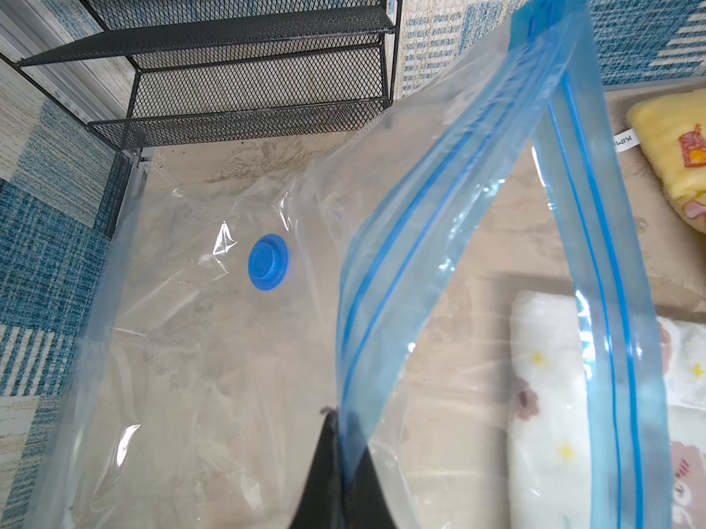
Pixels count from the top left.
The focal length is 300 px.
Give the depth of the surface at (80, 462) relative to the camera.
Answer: Looks like 31.9 cm.
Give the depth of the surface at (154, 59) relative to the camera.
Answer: Looks like 37.0 cm.
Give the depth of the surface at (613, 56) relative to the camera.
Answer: Looks like 39.0 cm.
